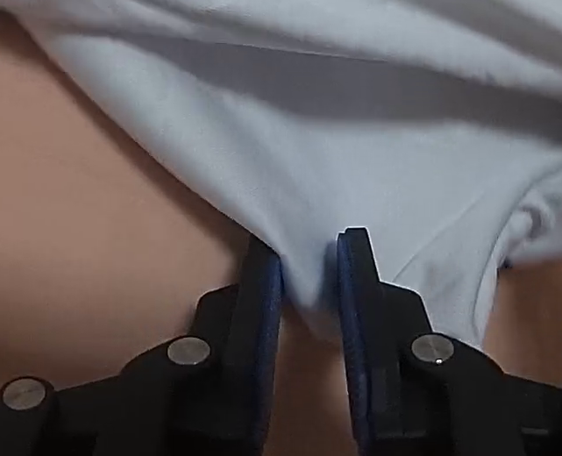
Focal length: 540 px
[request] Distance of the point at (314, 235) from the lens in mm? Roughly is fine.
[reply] 128 mm
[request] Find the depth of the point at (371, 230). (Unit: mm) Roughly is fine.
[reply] 138 mm
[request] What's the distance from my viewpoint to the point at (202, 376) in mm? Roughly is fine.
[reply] 77 mm
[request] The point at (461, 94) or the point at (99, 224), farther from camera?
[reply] the point at (461, 94)
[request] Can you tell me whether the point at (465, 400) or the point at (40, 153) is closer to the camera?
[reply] the point at (465, 400)
